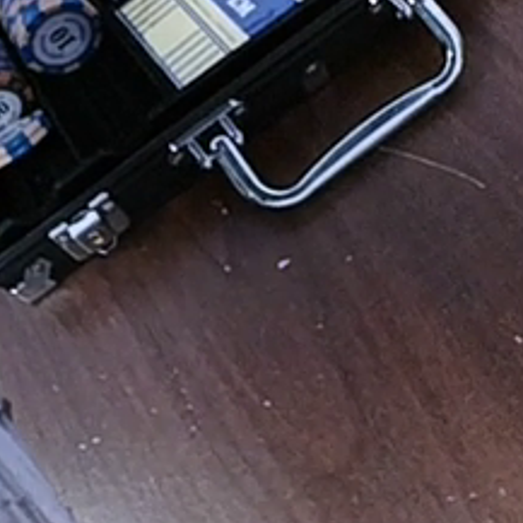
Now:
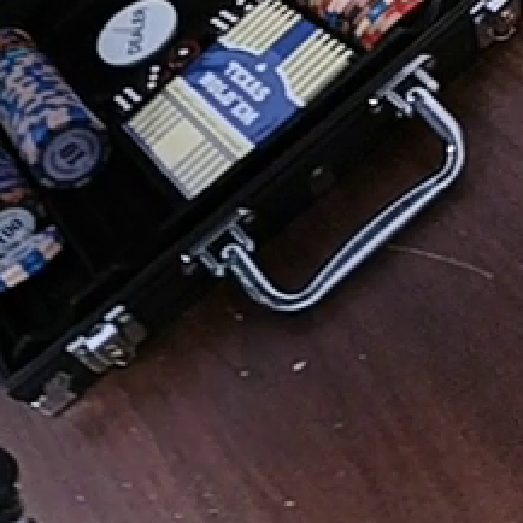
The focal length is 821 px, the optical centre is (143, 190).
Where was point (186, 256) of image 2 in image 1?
[174, 146]
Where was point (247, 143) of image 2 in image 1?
[241, 34]
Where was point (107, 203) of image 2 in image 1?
[95, 89]
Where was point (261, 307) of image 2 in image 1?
[248, 201]
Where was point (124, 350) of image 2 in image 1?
[106, 239]
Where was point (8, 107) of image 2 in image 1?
out of view
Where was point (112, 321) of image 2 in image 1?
[95, 208]
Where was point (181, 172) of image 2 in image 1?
[173, 60]
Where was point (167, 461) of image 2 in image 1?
[145, 354]
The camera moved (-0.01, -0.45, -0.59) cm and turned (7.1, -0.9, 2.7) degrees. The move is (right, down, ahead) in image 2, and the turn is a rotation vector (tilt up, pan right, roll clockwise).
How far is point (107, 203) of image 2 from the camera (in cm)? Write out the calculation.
Same point in image 1: (95, 89)
Lens distortion: small
Without the rotation = (95, 89) rotated by (-7.1, 0.9, -2.7) degrees = (106, 193)
Disparity in y = 193 − 203 = -10 px
Pixels from centre = 193 − 190 = 3 px
Depth = (focal length × move down − pixels from centre × move ahead) / disparity = (821 × (-0.45) − 3 × (-0.59)) / (-10) = (-369.45 − (-1.77)) / (-10) = -367.68 / (-10) = 36.8 cm
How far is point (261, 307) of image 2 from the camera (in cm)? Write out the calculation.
Same point in image 1: (248, 201)
Lens distortion: small
Without the rotation = (248, 201) rotated by (-7.1, 0.9, -2.7) degrees = (265, 298)
Disparity in y = 298 − 307 = -9 px, too small to triangulate
Estimated depth ≈ 31.3 cm
